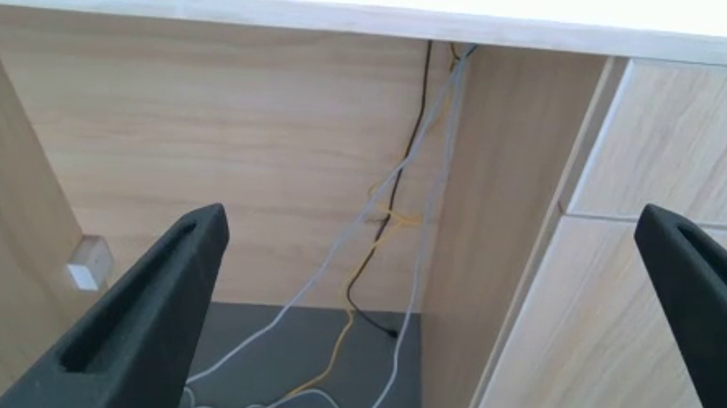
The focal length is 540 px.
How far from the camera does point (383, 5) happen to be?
11.88 inches

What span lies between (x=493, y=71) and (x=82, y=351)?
25.55 inches

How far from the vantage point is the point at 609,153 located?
352 millimetres

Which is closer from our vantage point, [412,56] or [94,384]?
[94,384]

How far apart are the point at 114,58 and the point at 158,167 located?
8.63 inches

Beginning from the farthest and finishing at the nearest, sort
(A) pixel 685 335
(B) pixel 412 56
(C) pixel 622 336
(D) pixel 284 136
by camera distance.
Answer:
(D) pixel 284 136, (B) pixel 412 56, (C) pixel 622 336, (A) pixel 685 335

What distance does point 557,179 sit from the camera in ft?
1.309

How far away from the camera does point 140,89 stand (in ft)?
3.074

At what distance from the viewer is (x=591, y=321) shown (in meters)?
0.485

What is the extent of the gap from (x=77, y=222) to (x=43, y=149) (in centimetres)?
17.8

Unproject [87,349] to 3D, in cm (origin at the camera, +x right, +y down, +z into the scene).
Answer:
(-4.3, 2.3, 8.7)

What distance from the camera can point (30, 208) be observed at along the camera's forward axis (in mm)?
1002

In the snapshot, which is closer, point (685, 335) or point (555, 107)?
point (685, 335)

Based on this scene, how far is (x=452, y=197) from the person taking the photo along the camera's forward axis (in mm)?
929

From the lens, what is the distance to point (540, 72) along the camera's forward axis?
469 millimetres

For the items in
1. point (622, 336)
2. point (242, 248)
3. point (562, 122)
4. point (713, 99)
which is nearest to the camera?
point (713, 99)

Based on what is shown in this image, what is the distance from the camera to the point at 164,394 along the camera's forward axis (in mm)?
95

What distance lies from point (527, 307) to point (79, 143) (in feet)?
2.875

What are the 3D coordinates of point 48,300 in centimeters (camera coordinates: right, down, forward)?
(-59.4, 18.5, 106.1)

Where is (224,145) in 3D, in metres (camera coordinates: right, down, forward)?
(-0.246, -0.103, 1.001)

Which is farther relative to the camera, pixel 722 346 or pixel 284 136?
pixel 284 136

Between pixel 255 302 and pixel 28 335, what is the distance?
0.460 metres

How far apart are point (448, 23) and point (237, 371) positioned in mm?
1054
